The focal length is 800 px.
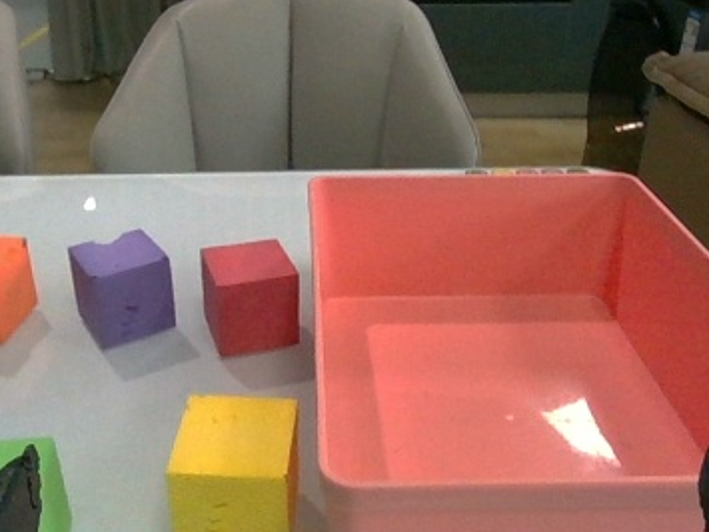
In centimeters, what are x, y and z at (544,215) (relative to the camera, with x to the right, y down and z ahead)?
(14.3, -3.9, 62.7)

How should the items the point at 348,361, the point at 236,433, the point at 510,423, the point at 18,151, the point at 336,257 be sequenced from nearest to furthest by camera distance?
the point at 236,433, the point at 510,423, the point at 348,361, the point at 336,257, the point at 18,151

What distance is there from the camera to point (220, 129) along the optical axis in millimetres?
1078

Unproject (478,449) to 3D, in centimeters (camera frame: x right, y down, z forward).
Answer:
(7.5, 11.3, 49.7)

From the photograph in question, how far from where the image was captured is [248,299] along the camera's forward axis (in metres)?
0.56

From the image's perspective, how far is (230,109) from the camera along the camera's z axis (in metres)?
1.08

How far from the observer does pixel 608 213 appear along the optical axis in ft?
2.06

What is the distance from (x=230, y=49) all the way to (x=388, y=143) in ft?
0.81

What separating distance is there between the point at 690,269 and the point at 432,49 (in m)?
0.62

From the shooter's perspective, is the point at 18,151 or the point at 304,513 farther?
the point at 18,151

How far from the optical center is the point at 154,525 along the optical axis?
0.43m

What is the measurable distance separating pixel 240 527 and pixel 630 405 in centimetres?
28.2

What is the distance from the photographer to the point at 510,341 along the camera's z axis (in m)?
0.60

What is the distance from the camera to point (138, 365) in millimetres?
562

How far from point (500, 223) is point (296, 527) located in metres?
0.30

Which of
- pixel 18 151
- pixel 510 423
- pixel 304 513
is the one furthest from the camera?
pixel 18 151

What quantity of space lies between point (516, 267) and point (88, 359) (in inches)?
13.29

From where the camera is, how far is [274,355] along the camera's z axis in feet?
1.90

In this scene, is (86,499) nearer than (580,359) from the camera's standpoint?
Yes

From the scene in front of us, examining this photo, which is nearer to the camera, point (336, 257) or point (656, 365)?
point (656, 365)

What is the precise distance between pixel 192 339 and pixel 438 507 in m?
0.31

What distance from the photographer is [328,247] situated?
2.062 feet

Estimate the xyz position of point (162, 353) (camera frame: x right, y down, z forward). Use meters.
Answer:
(-0.142, 0.064, 0.576)
